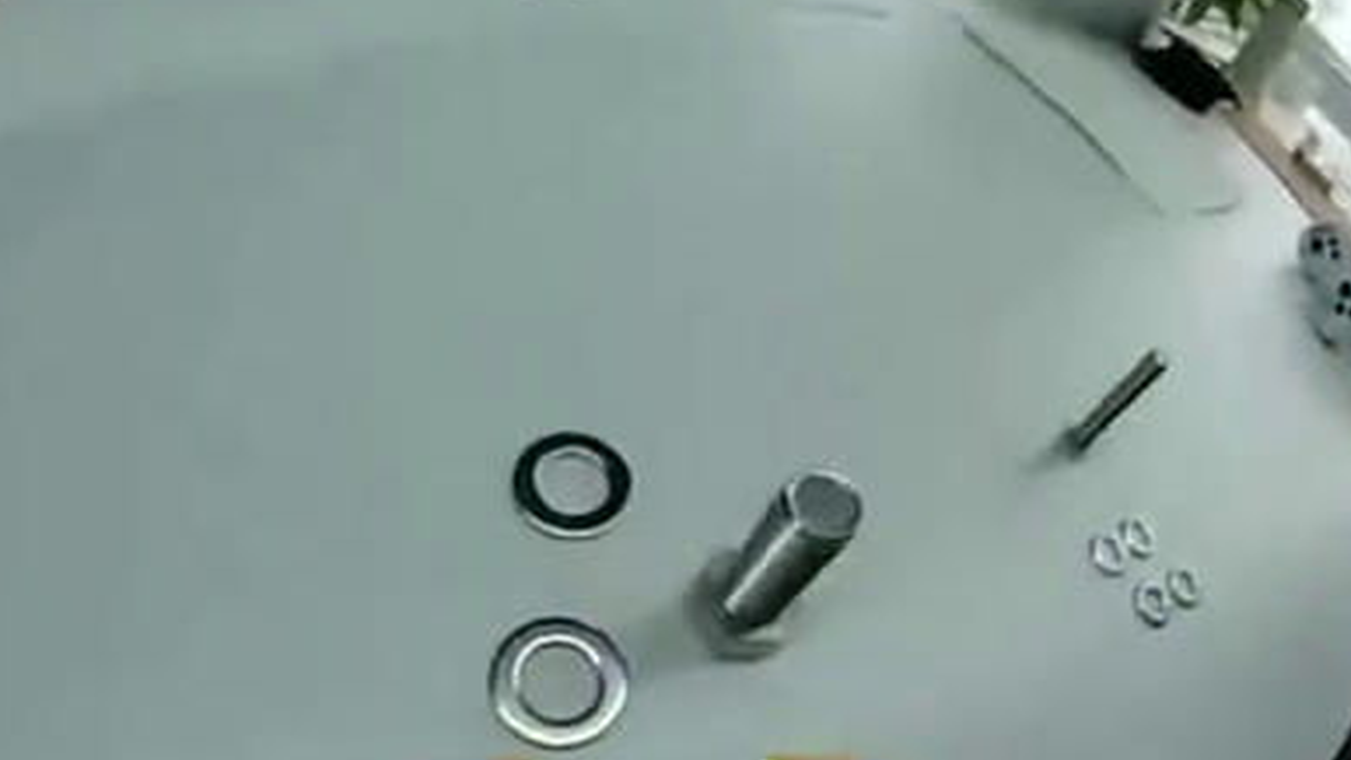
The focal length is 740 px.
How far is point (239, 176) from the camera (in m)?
0.281
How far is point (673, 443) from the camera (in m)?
0.243
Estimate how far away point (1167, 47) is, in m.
0.613
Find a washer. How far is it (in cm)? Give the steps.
Pixel: (565, 646)
Edges: (491, 682), (628, 682)
Apparent size = 628 - 491 = 137 px
Actual size ≈ 3.7 cm
Distance = focal length · actual size / apparent size = 740 · 3.7 / 137 = 20.0 cm
